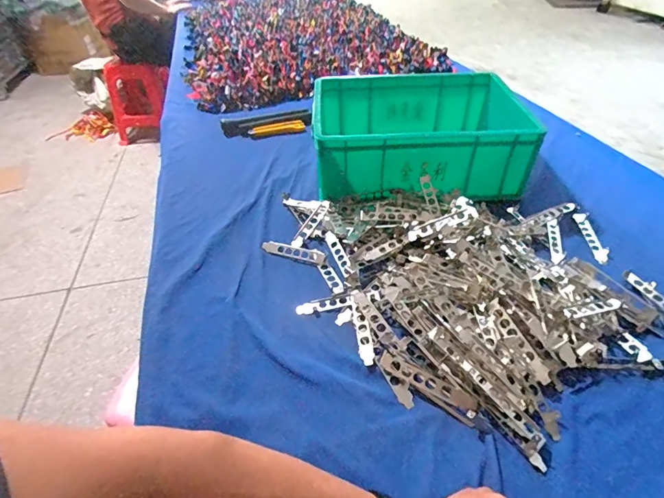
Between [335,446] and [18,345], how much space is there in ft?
5.009

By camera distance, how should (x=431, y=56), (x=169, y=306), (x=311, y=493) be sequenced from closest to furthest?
(x=311, y=493), (x=169, y=306), (x=431, y=56)

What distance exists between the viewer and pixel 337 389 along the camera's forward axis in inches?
19.63

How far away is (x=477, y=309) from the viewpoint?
0.551 m

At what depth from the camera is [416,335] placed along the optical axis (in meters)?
0.536

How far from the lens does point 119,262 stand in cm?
184.3

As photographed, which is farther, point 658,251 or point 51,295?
point 51,295

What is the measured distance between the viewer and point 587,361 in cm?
50.2

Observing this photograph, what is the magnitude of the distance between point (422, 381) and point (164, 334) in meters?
0.358

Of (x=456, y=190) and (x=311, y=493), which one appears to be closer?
(x=311, y=493)

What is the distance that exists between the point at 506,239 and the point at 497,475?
377mm

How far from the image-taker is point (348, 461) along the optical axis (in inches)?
17.24

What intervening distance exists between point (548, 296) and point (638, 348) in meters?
0.117

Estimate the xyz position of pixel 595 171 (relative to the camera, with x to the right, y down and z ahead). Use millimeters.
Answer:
(581, -172, 895)

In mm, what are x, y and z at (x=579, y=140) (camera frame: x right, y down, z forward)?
(616, -271, 1009)

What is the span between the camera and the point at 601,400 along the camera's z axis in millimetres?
478

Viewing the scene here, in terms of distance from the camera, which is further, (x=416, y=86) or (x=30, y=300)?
(x=30, y=300)

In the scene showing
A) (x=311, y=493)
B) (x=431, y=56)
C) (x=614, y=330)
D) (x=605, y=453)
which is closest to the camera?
(x=311, y=493)

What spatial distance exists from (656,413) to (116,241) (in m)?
2.117

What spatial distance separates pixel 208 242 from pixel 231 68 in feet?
3.043

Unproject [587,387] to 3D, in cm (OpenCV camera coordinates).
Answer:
(30.8, 16.7, 48.9)

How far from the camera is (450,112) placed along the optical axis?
0.970 m

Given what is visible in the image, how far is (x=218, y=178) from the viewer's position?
90.1cm
